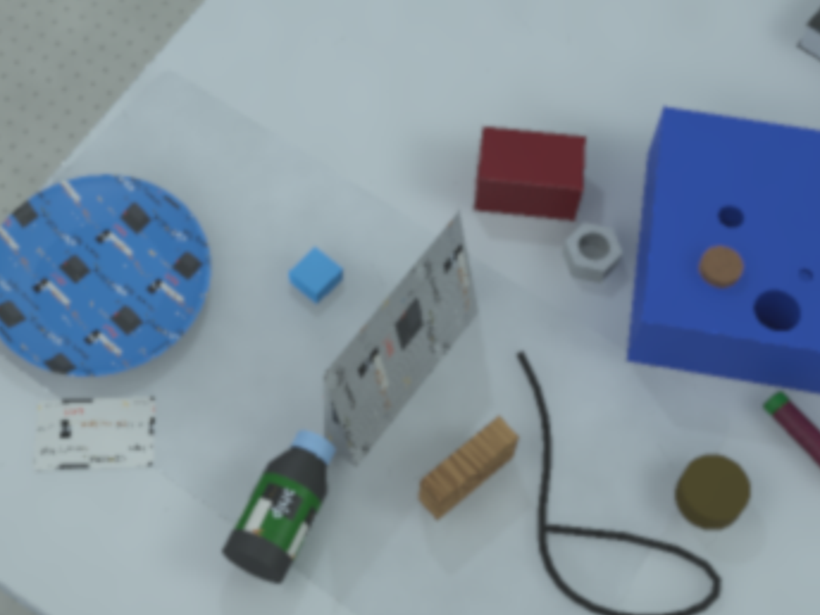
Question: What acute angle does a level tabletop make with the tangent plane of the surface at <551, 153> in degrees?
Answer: Approximately 0°.

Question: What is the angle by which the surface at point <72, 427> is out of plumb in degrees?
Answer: Approximately 90°.

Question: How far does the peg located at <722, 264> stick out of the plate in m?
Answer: Approximately 0.009 m.

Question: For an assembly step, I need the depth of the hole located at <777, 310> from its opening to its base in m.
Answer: Approximately 0.046 m.

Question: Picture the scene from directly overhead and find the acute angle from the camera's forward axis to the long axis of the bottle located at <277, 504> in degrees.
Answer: Approximately 20°.

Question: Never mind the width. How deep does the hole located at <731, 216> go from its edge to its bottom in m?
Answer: Approximately 0.024 m.

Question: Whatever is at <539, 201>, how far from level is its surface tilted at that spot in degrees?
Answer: Approximately 90°.

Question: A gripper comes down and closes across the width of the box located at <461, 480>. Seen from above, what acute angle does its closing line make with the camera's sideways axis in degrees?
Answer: Approximately 44°.

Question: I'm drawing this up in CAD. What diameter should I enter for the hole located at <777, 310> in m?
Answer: Approximately 0.034 m.

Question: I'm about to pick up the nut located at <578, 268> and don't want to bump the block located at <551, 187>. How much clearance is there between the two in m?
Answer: Approximately 0.012 m.

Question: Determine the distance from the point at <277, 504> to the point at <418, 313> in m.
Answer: Approximately 0.165 m.

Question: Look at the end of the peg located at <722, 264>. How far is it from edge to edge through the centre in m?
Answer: Approximately 0.030 m.

